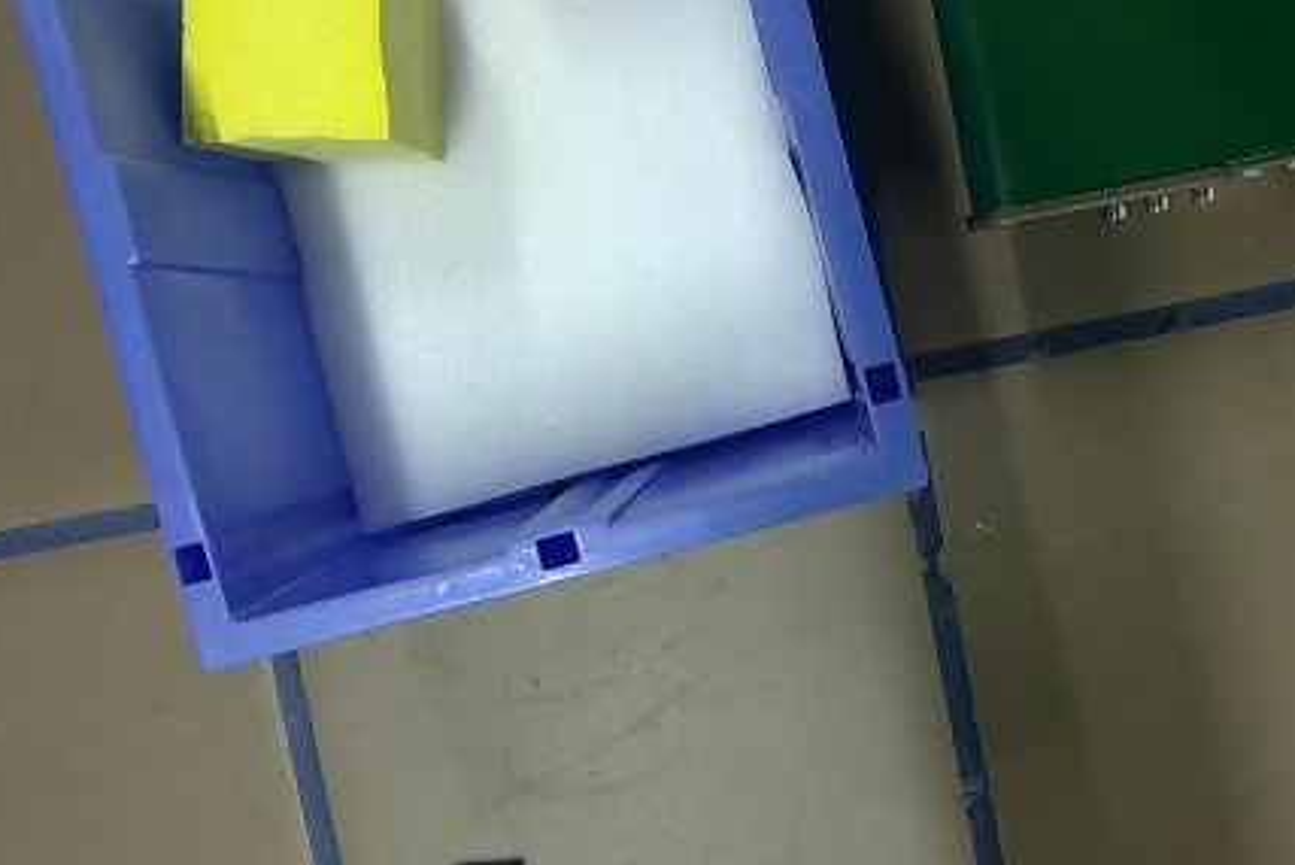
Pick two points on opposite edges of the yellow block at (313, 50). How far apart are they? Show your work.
True span ≈ 8.0 cm
Edges: (183, 50), (444, 50)
Apparent span = 444 - 183 = 261 px
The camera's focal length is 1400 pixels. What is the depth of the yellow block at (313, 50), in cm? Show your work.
Distance from the camera = focal length · true span / apparent span = 1400 · 8.0 / 261 = 42.9 cm
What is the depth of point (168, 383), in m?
0.375
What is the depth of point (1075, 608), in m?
0.514
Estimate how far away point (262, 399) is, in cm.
42.7
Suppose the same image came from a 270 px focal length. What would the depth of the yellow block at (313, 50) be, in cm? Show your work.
Distance from the camera = focal length · true span / apparent span = 270 · 8.0 / 261 = 8.3 cm
